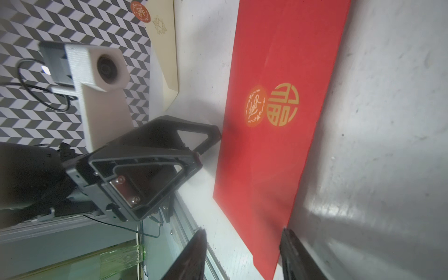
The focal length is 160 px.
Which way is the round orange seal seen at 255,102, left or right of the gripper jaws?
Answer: right
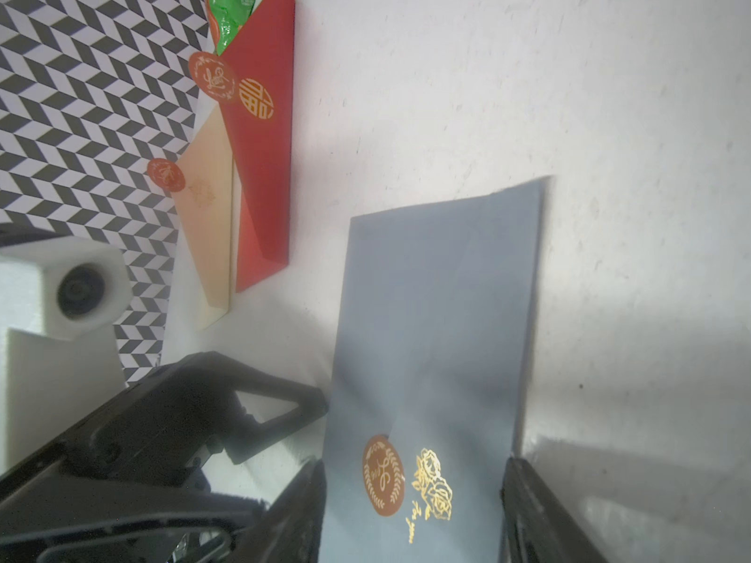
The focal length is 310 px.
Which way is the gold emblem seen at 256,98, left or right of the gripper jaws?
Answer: left
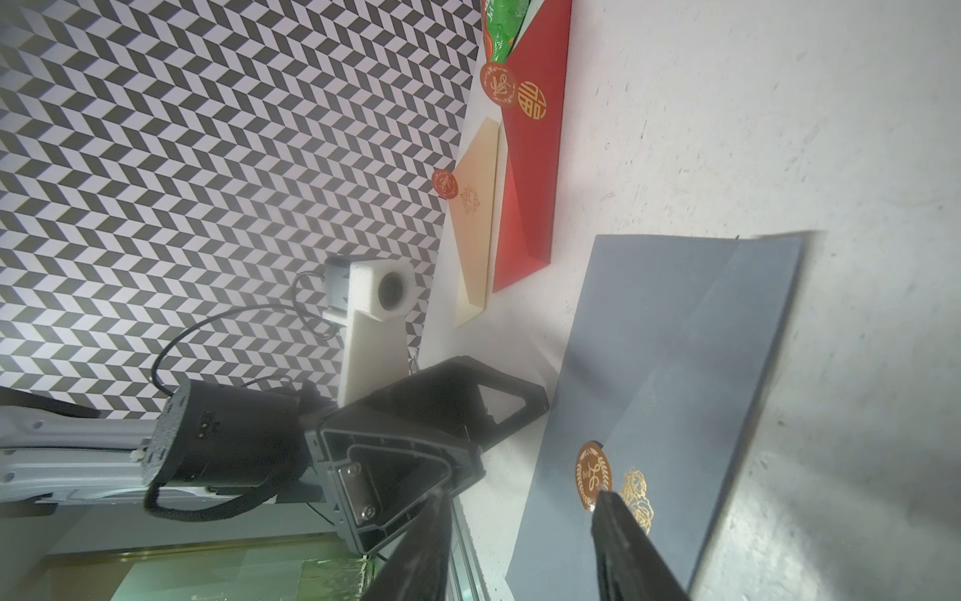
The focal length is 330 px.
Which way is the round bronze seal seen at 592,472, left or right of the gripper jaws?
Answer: right
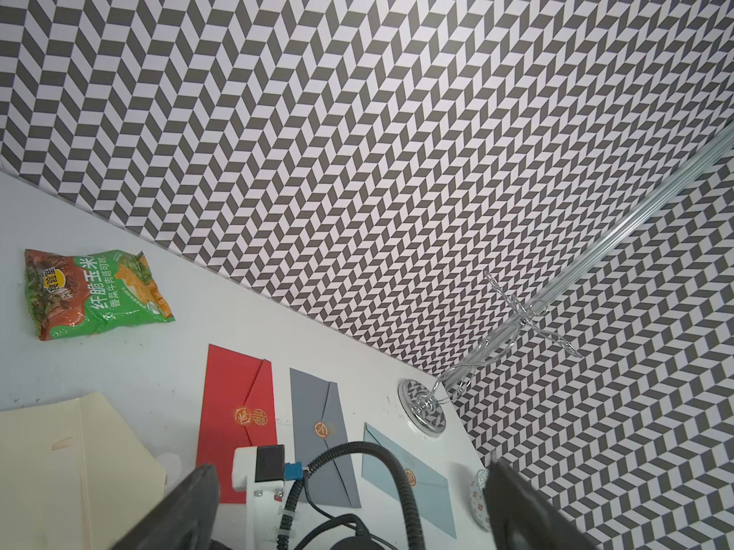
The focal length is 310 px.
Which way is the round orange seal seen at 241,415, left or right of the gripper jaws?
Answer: left
